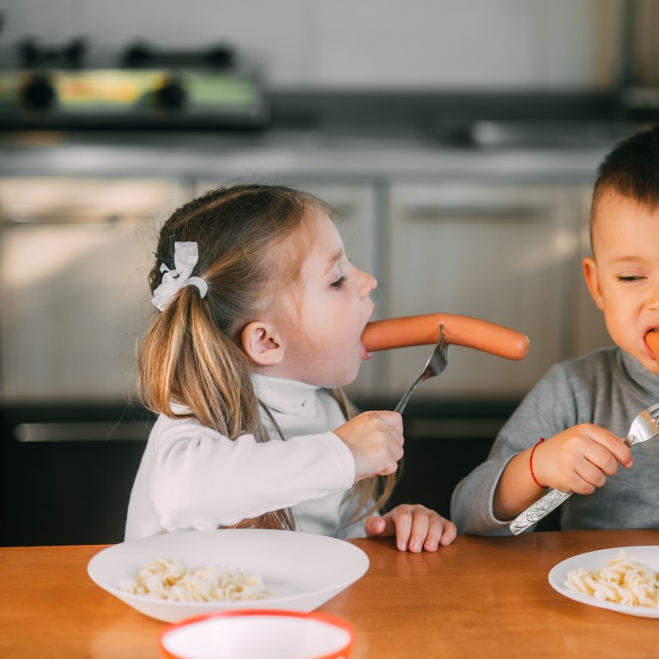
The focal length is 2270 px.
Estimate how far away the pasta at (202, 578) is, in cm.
187.3
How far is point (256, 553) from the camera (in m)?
1.96
